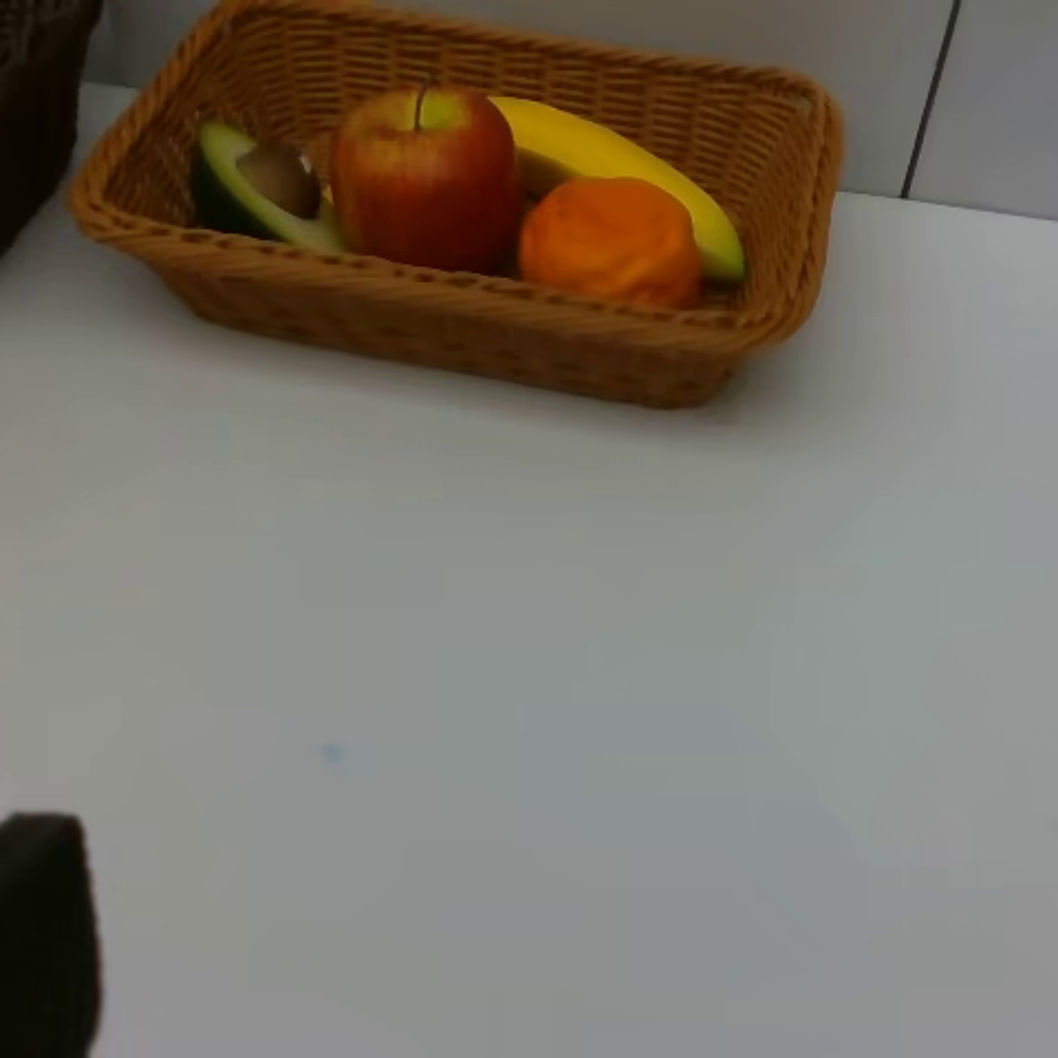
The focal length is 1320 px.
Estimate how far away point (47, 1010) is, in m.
0.103
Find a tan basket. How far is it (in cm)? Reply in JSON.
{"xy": [477, 331], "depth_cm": 52.7}
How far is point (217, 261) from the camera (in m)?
0.506
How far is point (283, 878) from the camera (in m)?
0.407
